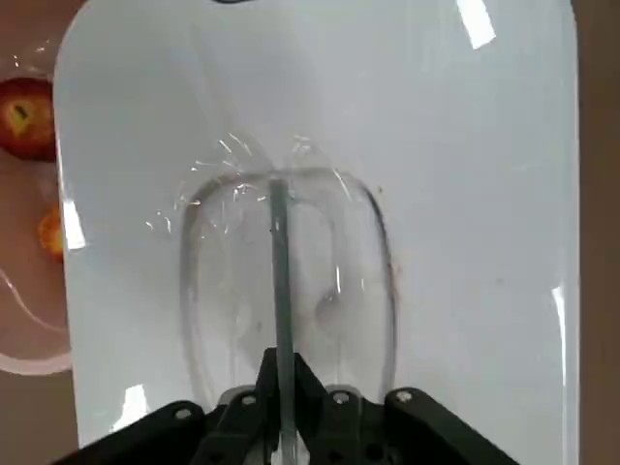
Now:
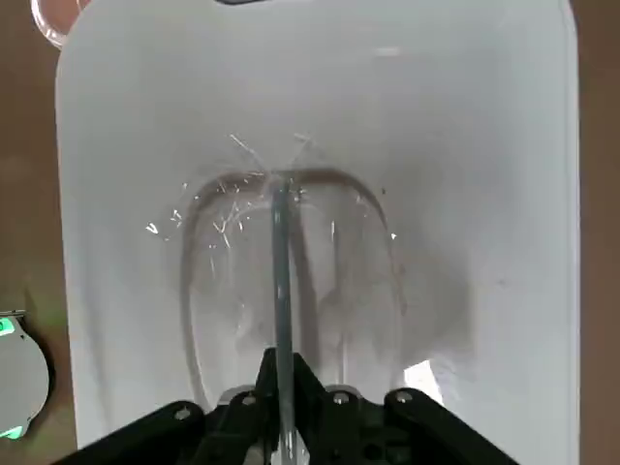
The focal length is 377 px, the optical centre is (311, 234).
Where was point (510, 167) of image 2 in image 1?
out of view
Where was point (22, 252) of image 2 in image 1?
out of view
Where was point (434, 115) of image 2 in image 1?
out of view
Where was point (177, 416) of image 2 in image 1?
on the gripper
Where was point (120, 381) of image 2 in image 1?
out of view
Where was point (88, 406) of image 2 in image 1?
out of view
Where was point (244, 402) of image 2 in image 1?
on the gripper
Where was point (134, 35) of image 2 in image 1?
out of view
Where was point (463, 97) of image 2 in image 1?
out of view
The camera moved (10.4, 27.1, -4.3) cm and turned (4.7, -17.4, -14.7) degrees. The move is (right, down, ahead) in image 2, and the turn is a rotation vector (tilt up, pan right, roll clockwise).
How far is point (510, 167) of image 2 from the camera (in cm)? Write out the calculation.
Match in image 1: out of view, so can't triangulate
Depth by eye: about 16.6 cm
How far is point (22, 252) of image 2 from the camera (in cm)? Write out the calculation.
Match in image 1: out of view, so can't triangulate
Depth by eye: about 57.5 cm
